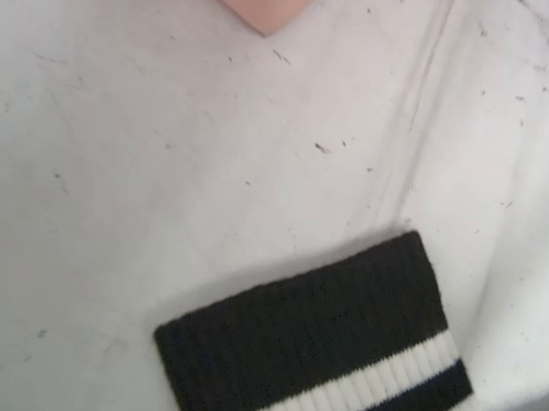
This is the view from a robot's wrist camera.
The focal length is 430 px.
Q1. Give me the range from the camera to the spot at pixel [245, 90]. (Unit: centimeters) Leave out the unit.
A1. 13.5

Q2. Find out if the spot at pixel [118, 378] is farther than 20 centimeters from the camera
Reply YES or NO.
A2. NO.

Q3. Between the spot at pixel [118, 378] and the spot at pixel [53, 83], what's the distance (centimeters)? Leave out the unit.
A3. 8.2

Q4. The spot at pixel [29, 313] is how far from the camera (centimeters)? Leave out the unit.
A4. 12.9

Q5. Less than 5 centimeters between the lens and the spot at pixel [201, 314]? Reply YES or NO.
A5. NO.

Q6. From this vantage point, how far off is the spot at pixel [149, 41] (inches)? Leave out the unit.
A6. 5.7

